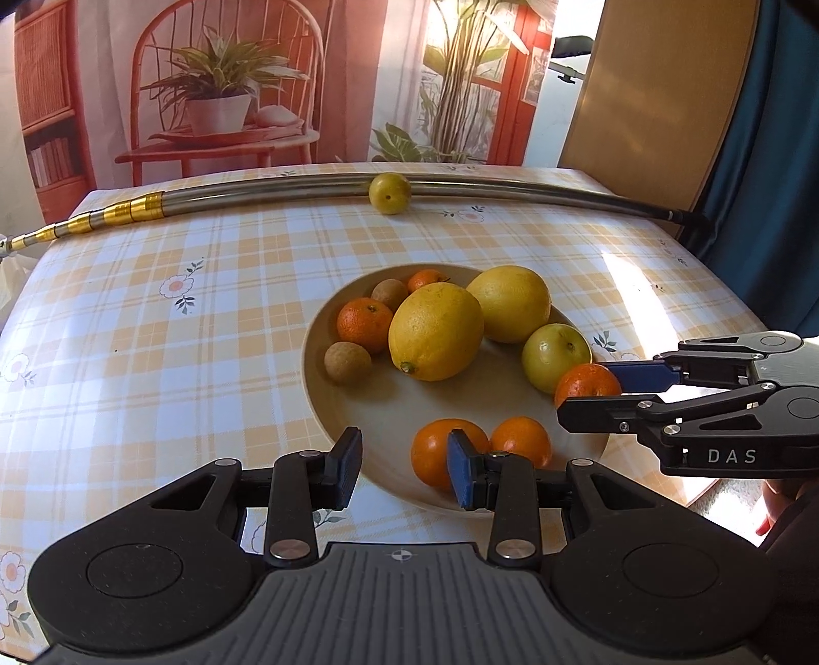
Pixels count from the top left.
Input: Is the yellow-green fruit at x=436, y=329 under 2 cm across? True or false?
Output: false
Input: The beige plate at x=390, y=405 needs to end up where the yellow-green fruit at x=436, y=329 is; how far left/right, up/down and forward/back should it go by the camera's axes? I need it in cm. Positive means left and down and forward.
Output: (-2.5, -4.4, -1.9)
